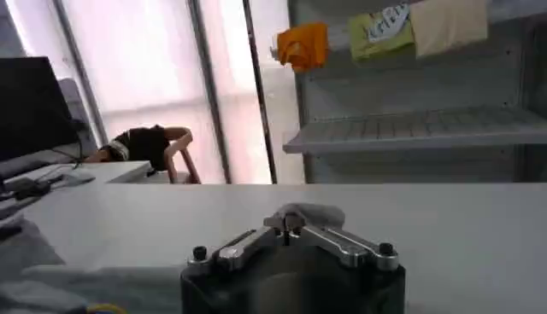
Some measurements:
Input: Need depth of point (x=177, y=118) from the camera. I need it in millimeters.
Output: 2127 mm
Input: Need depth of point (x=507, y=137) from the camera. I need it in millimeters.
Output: 871 mm
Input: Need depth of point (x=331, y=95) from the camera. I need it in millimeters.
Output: 1397 mm
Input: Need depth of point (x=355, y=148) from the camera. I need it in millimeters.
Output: 1045 mm
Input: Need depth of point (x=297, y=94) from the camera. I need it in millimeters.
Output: 1444 mm
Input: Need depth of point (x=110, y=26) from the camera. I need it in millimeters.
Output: 2075 mm
